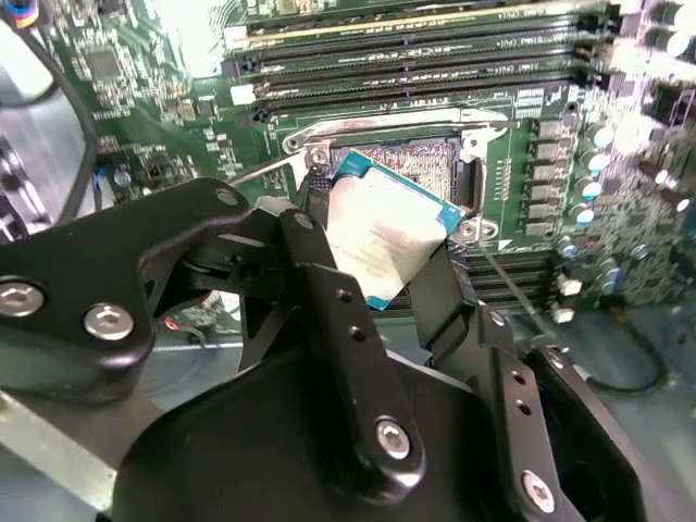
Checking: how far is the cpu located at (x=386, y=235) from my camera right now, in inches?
Roughly 5.8 inches.
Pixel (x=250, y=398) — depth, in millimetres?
Roughly 65 millimetres.
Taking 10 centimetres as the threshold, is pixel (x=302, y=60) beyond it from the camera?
Yes.
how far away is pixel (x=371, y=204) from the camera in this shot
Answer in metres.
Roughly 0.141 metres.
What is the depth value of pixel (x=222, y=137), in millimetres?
Roughly 200 millimetres.
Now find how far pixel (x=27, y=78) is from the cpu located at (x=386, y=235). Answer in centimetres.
Roughly 18.7 centimetres.
